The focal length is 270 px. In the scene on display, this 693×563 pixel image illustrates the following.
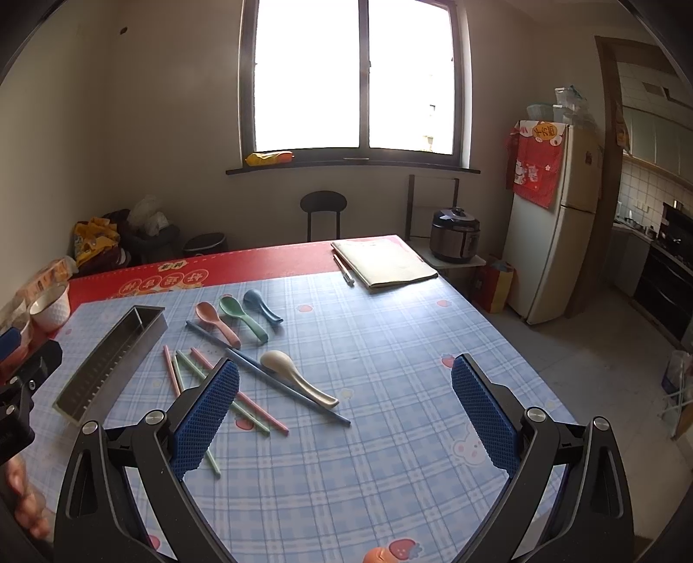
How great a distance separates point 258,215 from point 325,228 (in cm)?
37.8

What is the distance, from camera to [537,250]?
136.6 cm

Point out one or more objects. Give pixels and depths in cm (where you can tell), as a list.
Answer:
- green spoon (243, 318): 43.6 cm
- cream spoon (299, 379): 33.6 cm
- long steel utensil tray (113, 354)
- pink spoon (216, 323): 42.2 cm
- notebook (383, 262): 64.9 cm
- blue spoon (262, 305): 48.7 cm

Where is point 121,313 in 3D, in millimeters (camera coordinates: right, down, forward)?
(-515, 59, 465)

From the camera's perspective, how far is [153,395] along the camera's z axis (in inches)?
11.62

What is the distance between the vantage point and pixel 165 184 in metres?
1.149

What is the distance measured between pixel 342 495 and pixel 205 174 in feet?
4.840

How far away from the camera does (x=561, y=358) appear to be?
48.39 inches

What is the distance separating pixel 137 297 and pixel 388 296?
0.603 metres

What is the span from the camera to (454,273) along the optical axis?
1705 mm

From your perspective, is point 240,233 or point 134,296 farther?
point 240,233

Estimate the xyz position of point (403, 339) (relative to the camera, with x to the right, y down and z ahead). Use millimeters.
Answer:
(98, 82, 417)

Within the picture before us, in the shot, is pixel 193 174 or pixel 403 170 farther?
pixel 403 170

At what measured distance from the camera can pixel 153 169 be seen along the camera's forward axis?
108.5 centimetres

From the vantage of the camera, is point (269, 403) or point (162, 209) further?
point (162, 209)

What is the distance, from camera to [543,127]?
105.3 cm

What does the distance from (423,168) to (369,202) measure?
410 mm

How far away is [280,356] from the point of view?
1.180 feet
